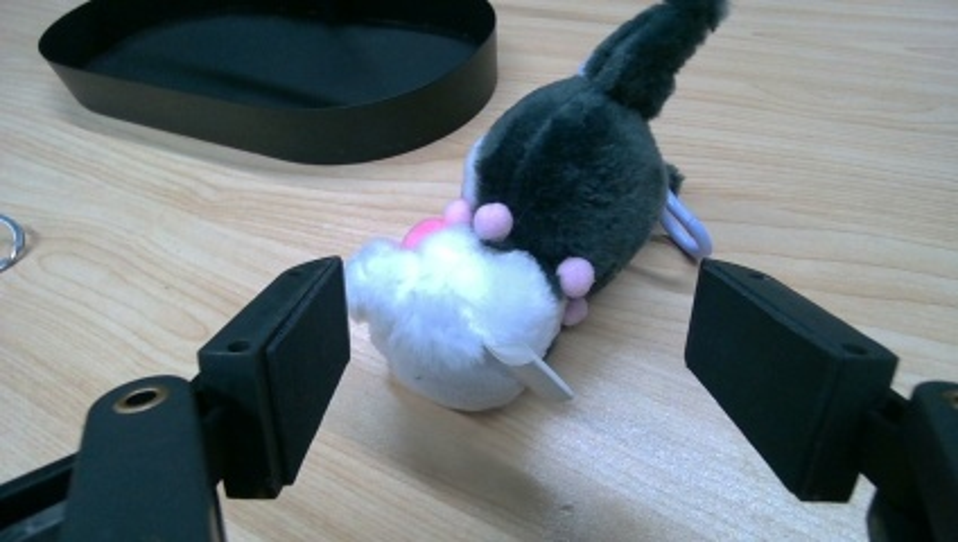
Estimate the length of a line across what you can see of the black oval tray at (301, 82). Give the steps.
Actual size ≈ 24.7 cm
Edges: (64, 82), (495, 82)
Apparent size = 495 - 64 = 431 px
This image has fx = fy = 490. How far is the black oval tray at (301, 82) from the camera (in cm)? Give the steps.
Depth = focal length × actual size / apparent size = 490 × 24.7 / 431 = 28.1 cm
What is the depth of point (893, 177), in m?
0.198
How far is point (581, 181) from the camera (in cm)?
12.2
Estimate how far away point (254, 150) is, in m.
0.246
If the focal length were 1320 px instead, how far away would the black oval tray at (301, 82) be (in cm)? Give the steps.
Depth = focal length × actual size / apparent size = 1320 × 24.7 / 431 = 75.6 cm
